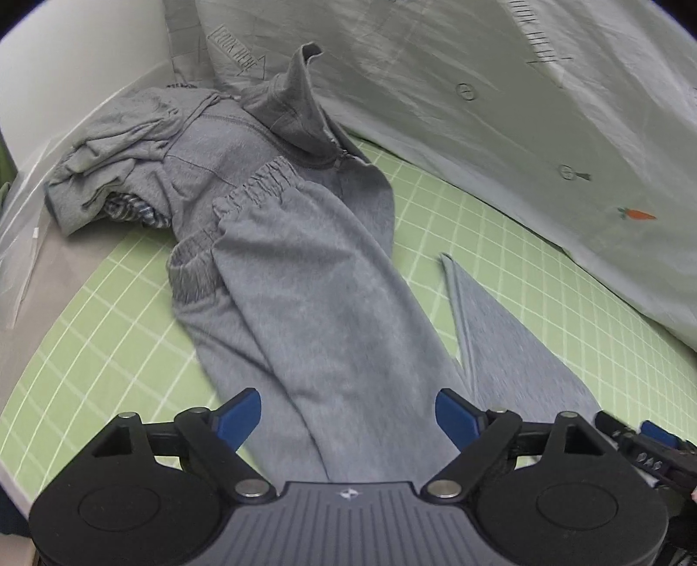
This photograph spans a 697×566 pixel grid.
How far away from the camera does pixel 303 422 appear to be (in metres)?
0.258

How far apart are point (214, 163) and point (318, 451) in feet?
1.015

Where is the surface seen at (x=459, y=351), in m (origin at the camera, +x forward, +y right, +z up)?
(0.324, 0.120, -0.036)

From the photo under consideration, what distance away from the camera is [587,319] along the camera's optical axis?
15.39 inches

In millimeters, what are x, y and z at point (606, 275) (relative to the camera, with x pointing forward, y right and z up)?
(422, 447, 70)

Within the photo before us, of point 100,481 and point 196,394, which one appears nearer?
point 100,481

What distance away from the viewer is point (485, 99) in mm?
318

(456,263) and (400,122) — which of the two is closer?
(456,263)

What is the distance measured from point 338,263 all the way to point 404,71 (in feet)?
0.967

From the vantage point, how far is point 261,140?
348 mm

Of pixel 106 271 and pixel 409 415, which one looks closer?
pixel 409 415

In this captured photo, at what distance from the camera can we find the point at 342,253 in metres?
0.296

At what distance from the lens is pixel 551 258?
441 mm

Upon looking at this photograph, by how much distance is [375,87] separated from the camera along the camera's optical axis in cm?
37.9

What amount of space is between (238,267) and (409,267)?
19.1cm

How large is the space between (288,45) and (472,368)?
51.2cm

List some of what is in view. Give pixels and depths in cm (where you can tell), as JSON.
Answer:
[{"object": "white wall", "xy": [65, 65]}, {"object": "green grid mat", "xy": [523, 261], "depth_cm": 41.9}]

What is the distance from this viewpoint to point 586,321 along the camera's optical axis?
1.274ft
